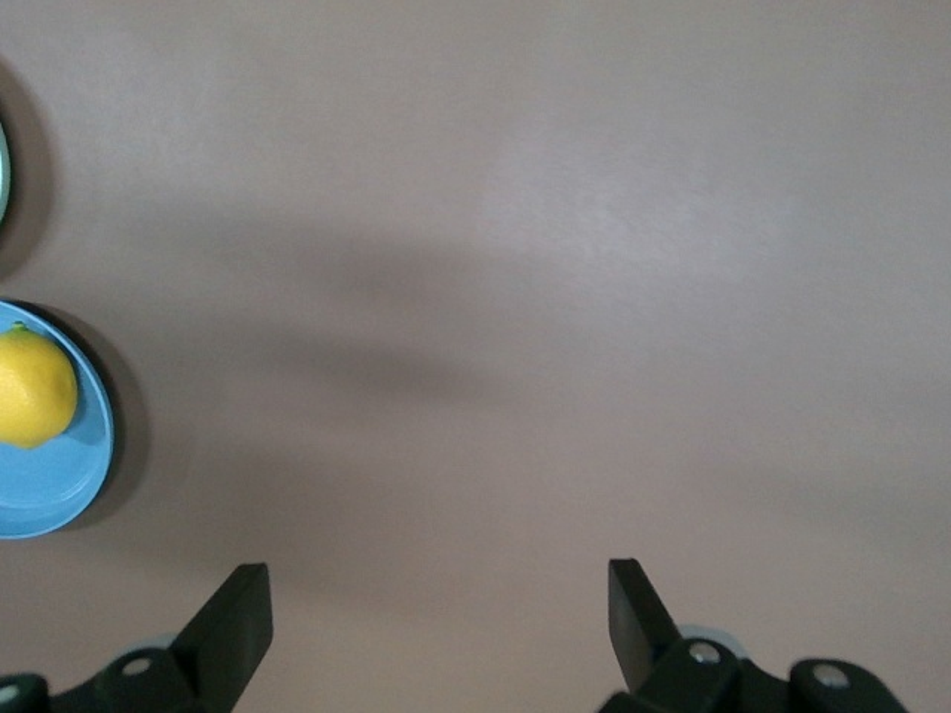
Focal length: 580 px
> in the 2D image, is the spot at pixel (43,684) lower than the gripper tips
Yes.
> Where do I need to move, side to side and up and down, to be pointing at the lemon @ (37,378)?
0.309 m to the left, 0.016 m up.
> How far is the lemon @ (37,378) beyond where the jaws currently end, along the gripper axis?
0.258 m.
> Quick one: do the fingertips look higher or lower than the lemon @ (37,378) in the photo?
Lower.
